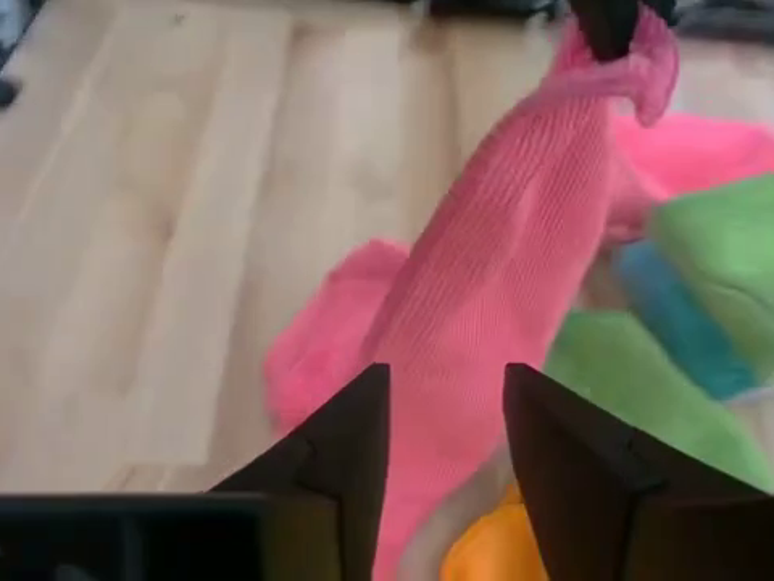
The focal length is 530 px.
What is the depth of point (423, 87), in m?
0.419
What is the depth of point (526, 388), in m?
0.094
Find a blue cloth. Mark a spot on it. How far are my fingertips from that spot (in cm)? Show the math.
Where the fingertips would meet: at (455, 383), depth ~ 10.9 cm
Blue cloth: at (694, 339), depth ~ 28.0 cm
Ahead = object depth - fingertip depth = 28.0 - 10.9 = 17.1 cm
Right of the fingertips ~ 14.5 cm
Down from the fingertips ~ 0.6 cm
Straight-line distance = sqrt(ahead**2 + right**2 + down**2) = sqrt(17.1**2 + 14.5**2 + 0.6**2) = 22.4 cm
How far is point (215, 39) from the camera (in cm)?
42.2
